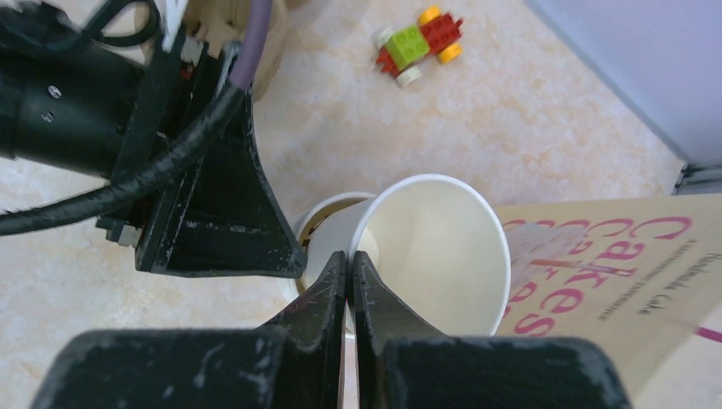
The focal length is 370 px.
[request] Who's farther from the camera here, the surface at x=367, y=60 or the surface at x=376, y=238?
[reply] the surface at x=367, y=60
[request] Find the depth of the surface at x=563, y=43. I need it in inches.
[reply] 19.9 in
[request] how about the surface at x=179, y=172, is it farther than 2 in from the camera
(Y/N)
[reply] Y
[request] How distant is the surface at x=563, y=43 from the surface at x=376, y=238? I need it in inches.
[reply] 18.0 in
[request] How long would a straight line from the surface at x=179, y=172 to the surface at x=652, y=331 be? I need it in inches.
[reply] 8.2 in
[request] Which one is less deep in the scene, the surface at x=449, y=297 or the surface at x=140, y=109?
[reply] the surface at x=140, y=109
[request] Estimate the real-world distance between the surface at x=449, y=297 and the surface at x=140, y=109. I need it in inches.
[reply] 6.5 in
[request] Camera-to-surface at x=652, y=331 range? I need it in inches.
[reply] 6.2 in
